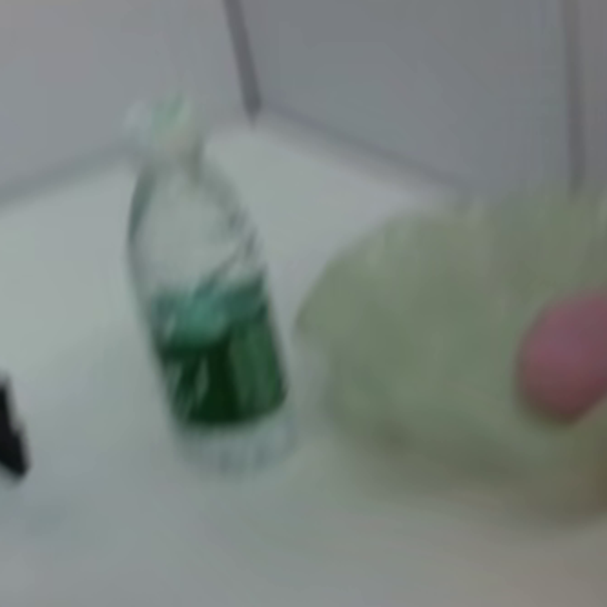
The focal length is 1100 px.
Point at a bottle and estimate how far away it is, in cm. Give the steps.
Pixel: (197, 267)
Endpoints: (138, 302), (266, 270)
Size in the image = sqrt((266 - 138)^2 + (302 - 270)^2) = 132 px
Actual size: about 5.8 cm
Distance = focal length * actual size / size in the image = 1100 * 5.8 / 132 = 48.3 cm
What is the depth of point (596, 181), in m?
0.606
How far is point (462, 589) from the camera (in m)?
0.427
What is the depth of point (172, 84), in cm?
94.8
